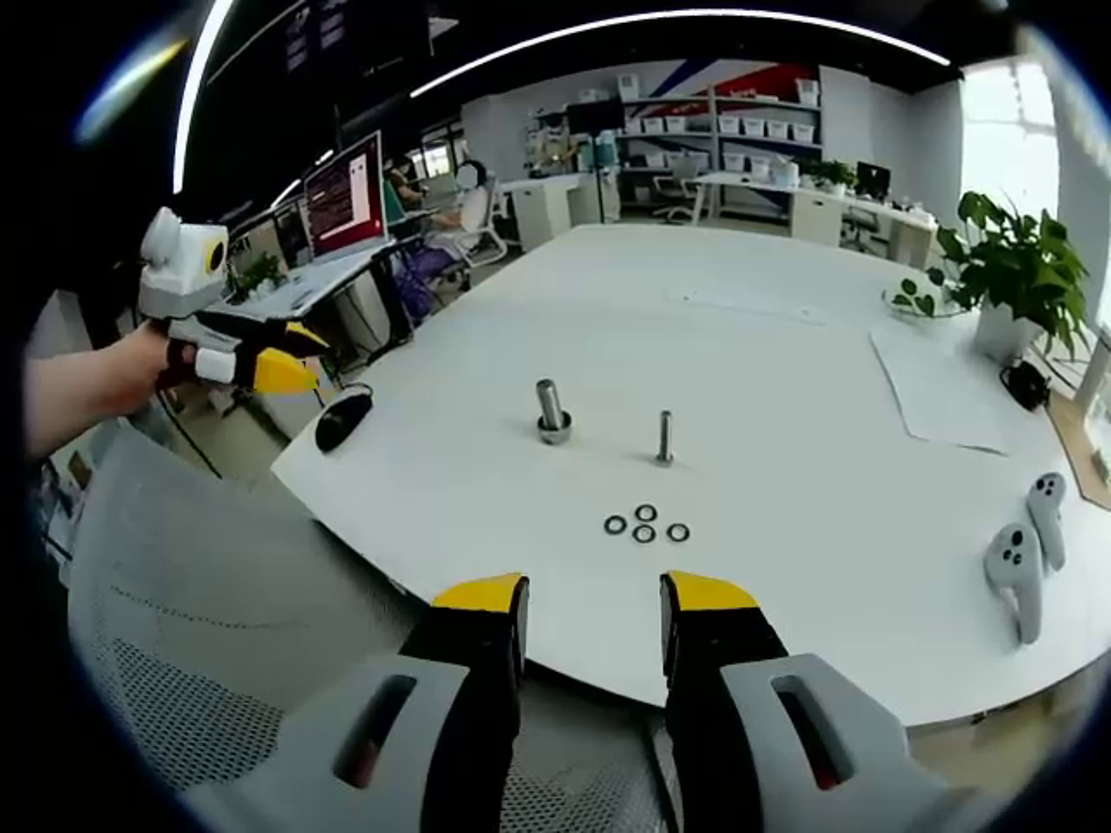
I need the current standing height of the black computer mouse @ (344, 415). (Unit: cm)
2.4
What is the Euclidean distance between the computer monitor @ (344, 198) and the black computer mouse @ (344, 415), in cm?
53.6
